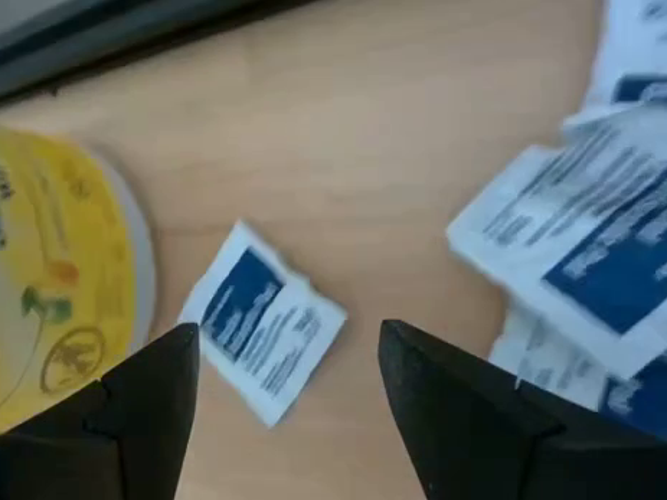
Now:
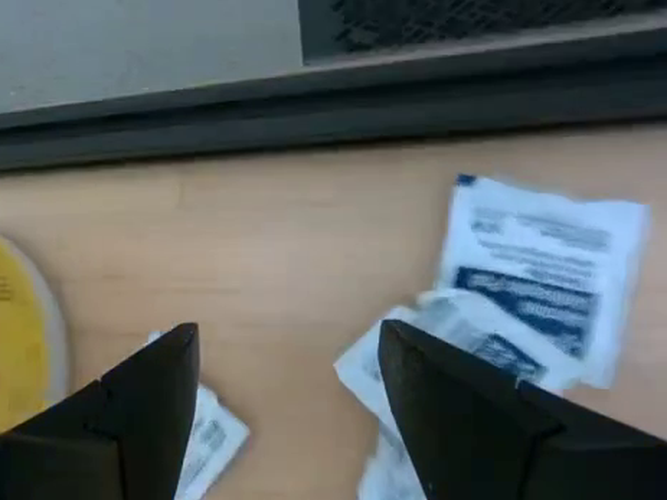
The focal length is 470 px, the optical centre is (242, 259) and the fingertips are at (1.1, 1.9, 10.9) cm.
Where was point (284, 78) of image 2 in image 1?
out of view
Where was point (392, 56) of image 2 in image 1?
out of view
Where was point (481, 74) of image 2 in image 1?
out of view
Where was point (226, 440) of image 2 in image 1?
[322, 328]
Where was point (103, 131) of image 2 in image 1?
[142, 2]
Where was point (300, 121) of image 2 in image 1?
out of view
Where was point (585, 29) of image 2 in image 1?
out of view
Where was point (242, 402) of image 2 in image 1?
[337, 286]
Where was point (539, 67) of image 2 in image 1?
out of view
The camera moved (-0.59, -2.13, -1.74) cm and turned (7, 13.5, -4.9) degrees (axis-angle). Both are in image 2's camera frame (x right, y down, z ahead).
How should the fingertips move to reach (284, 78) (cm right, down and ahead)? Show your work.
Same point in image 1: out of view, so can't triangulate
Depth ≈ 13.8 cm
Right of the camera = (x − centre x) × depth / focal length = (284 − 242) × 13.8 / 470 = 1.2 cm
Down from the camera = (y − centre y) × depth / focal length = (78 − 259) × 13.8 / 470 = -5.3 cm
Offset = (right, down, depth) − fingertips = (1.2, -5.3, 13.8) − (1.1, 1.9, 10.9) = (0.1, -7.2, 2.9) cm
Between the fingers? no
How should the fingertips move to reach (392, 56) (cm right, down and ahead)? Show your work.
Same point in image 1: out of view, so can't triangulate
Depth ≈ 13.1 cm
Right of the camera = (x − centre x) × depth / focal length = (392 − 242) × 13.1 / 470 = 4.2 cm
Down from the camera = (y − centre y) × depth / focal length = (56 − 259) × 13.1 / 470 = -5.7 cm
Offset = (right, down, depth) − fingertips = (4.2, -5.7, 13.1) − (1.1, 1.9, 10.9) = (3.1, -7.6, 2.2) cm
Between the fingers? no
